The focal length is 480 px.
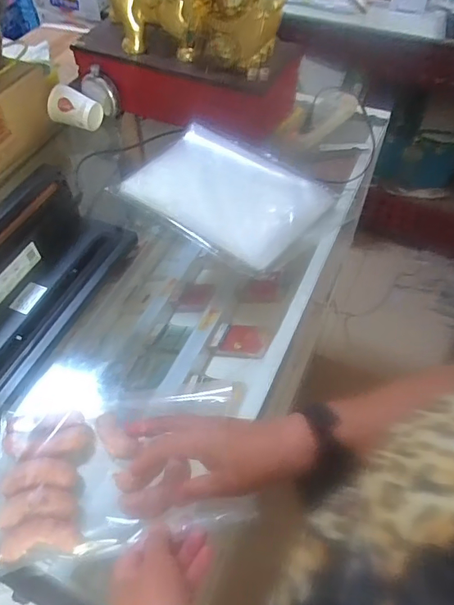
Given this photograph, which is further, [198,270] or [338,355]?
[338,355]

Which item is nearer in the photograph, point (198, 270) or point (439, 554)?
point (439, 554)

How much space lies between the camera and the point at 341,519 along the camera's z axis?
1.230 ft

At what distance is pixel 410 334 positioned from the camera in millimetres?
1685

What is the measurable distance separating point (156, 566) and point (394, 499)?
22.9cm

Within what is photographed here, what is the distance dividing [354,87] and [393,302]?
73.2cm

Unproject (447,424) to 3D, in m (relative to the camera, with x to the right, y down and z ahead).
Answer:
(0.129, 0.072, 0.287)

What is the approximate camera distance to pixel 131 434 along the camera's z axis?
20.45 inches

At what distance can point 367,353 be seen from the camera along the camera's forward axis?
165.8 centimetres

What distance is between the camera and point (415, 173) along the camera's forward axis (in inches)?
66.14

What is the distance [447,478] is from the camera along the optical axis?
0.254 m

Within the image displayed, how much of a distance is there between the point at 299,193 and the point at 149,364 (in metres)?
0.384

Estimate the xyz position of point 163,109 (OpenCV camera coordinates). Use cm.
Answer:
(-12.0, -36.1, 89.2)

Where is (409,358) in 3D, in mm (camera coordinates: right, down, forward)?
(617, 192, 1660)

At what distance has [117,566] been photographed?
0.437m

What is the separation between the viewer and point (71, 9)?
2083mm

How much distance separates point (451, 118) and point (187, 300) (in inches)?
43.28

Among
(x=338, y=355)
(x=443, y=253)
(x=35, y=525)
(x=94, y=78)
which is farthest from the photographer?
(x=443, y=253)

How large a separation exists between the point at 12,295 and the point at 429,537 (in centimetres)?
59.3

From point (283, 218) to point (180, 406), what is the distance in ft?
1.076

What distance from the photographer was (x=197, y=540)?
0.459 metres

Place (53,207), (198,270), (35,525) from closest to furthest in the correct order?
(35,525) → (53,207) → (198,270)

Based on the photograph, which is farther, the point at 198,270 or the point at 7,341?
the point at 198,270
